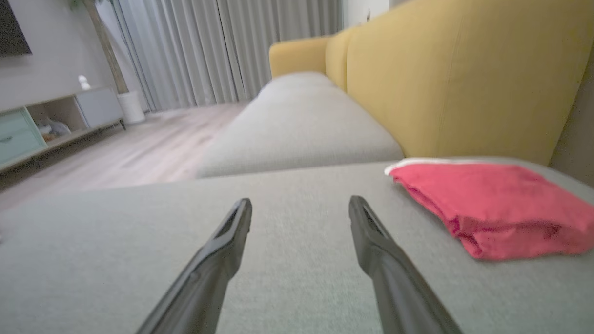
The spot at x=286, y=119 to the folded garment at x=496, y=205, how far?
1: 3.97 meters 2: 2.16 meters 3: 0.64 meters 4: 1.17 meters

3

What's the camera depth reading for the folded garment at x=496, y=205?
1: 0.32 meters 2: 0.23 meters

2

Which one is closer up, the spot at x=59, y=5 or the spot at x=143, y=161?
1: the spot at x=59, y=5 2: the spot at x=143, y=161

2

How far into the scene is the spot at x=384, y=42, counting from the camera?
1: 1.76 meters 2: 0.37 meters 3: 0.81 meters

3

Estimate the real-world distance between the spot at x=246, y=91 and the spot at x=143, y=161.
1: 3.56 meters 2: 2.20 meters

2

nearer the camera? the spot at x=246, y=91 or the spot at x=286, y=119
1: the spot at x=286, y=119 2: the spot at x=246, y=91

1

